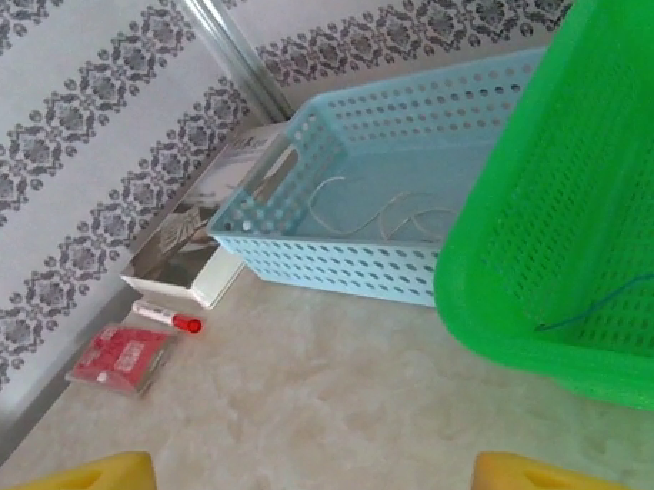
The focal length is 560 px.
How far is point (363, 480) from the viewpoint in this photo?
35.8cm

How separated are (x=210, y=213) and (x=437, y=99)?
29.6cm

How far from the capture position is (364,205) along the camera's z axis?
1.881 feet

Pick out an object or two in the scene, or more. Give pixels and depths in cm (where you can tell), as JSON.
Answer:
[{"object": "marker", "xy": [166, 316], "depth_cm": 61.2}, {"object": "blue cable", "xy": [651, 276]}]

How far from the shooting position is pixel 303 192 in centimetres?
61.7

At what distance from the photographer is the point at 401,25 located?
2.120 feet

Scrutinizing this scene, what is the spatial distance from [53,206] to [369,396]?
0.496 m

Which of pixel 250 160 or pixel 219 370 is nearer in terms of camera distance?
pixel 219 370

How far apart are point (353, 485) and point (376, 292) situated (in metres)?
0.154

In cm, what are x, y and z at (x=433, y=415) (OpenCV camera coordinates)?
(6.9, 11.1, 36.5)

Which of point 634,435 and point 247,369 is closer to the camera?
point 634,435

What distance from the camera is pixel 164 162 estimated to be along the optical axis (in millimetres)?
787

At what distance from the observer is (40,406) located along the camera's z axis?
0.665 m

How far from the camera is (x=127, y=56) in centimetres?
73.9

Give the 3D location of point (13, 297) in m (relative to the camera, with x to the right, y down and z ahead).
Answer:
(-0.383, 0.064, 0.669)

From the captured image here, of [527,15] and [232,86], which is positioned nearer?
[527,15]

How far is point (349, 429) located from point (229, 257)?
10.69 inches

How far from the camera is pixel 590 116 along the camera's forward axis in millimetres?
403
